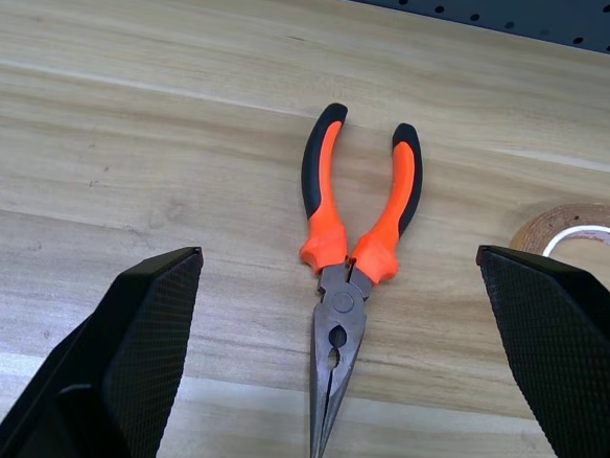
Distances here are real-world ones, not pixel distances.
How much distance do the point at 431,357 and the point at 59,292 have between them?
17.2 cm

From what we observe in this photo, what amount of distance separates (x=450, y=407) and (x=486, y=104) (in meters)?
0.20

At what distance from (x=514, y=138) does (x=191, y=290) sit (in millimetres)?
247

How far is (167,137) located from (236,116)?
0.134ft

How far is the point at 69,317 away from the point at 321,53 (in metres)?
0.21

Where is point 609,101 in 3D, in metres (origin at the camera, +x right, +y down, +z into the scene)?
(0.222, -0.092, 0.298)

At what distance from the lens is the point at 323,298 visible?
18.4 cm

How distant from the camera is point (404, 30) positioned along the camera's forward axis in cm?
29.3

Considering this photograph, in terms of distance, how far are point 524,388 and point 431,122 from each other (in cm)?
20.4

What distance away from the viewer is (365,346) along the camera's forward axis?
0.623 ft

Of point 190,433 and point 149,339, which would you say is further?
point 190,433

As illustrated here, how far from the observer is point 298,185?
222mm

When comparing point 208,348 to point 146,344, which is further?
point 208,348

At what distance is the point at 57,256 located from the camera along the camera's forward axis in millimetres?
188

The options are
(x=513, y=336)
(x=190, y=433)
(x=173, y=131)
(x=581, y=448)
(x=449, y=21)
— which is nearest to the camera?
(x=581, y=448)

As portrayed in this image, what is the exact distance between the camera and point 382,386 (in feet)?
0.61

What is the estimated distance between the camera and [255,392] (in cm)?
17.6

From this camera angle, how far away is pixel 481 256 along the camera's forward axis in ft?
0.34

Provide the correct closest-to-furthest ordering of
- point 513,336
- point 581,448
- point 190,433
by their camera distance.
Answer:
1. point 581,448
2. point 513,336
3. point 190,433

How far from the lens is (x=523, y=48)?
1.021 feet

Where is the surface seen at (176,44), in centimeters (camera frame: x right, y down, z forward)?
(-8.0, -11.4, 24.9)

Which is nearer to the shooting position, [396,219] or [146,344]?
[146,344]

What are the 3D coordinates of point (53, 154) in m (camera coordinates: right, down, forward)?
(-0.129, -0.039, 0.208)
